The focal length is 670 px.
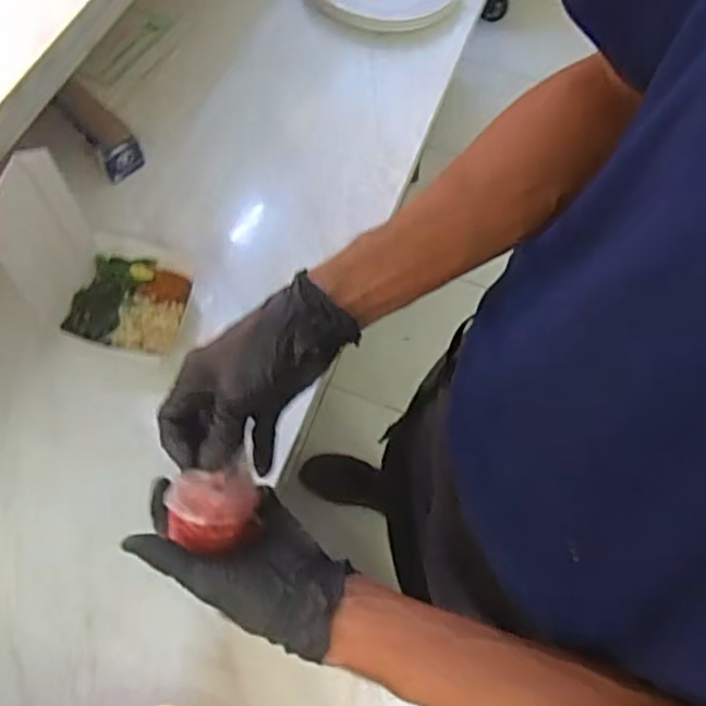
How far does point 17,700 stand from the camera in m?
0.57

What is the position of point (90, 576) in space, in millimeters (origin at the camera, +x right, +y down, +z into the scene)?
(-242, 205, 616)

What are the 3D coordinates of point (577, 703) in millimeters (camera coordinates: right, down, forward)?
(116, 181, 366)

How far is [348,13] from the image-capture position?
0.96m

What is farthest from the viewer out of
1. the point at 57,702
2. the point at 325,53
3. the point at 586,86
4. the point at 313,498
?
the point at 313,498

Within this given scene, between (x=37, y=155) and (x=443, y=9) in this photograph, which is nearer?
(x=37, y=155)

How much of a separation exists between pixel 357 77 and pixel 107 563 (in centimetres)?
77.6

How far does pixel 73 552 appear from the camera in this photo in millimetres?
623

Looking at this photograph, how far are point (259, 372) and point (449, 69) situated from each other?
0.81 m

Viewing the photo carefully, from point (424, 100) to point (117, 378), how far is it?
2.094 ft

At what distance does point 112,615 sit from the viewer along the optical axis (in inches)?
23.88

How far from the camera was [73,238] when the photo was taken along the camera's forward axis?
686mm

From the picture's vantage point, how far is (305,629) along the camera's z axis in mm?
437

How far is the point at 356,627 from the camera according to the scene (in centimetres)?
42.7

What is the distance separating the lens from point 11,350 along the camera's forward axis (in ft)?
2.36

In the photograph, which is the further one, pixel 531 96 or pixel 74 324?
pixel 74 324

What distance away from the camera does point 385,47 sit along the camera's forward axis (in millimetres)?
999

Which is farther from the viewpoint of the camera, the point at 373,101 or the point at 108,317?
the point at 373,101

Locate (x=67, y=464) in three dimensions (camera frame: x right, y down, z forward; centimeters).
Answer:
(-29.1, 11.3, 67.4)

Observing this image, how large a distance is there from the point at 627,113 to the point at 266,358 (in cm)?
26.2

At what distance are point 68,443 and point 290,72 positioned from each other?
2.112 feet

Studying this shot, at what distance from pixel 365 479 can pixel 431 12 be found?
2.880ft

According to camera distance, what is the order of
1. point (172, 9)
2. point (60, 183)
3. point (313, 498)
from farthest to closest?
1. point (313, 498)
2. point (172, 9)
3. point (60, 183)
